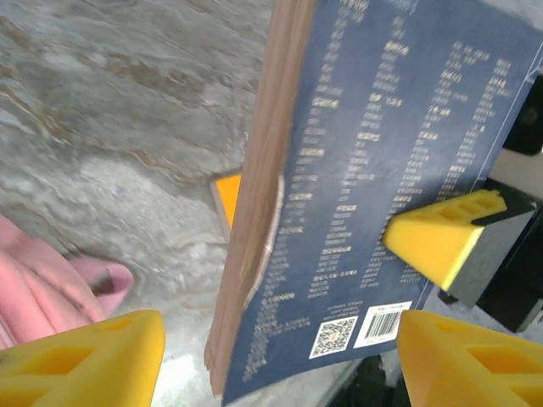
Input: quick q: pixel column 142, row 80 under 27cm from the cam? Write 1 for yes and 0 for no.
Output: 0
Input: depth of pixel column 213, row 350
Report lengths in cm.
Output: 15.4cm
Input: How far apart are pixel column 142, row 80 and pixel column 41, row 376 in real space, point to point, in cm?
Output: 36.3cm
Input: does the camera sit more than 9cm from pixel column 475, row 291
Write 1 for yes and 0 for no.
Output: 1
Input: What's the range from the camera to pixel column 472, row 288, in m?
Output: 0.165m
